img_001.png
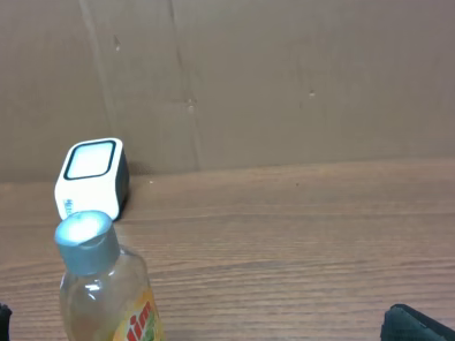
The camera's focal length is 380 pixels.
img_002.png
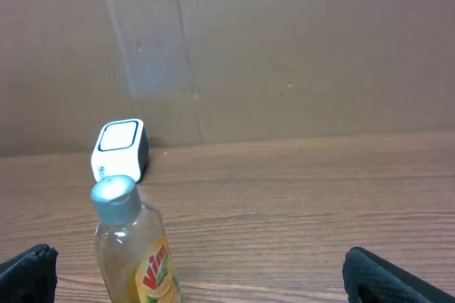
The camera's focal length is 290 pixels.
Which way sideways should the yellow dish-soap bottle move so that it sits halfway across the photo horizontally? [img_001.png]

Right

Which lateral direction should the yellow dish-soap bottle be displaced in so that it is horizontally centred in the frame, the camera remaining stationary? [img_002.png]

Right

